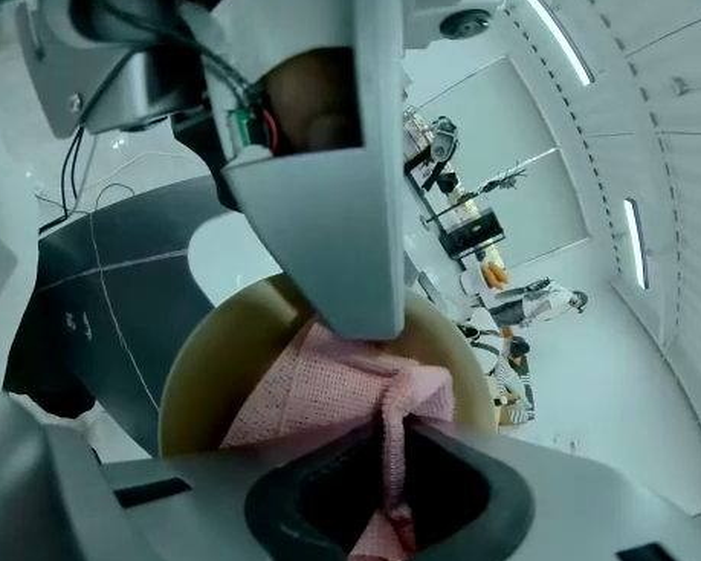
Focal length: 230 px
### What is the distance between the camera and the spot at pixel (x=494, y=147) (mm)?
2975 millimeters

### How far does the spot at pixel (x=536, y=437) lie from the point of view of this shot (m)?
1.763 meters

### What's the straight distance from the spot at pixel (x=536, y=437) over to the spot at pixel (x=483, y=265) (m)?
2.822 meters

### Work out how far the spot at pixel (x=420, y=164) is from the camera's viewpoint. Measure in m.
3.628 meters

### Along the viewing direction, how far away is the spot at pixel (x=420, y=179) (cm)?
372.0 centimeters

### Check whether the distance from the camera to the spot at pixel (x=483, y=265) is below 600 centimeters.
yep

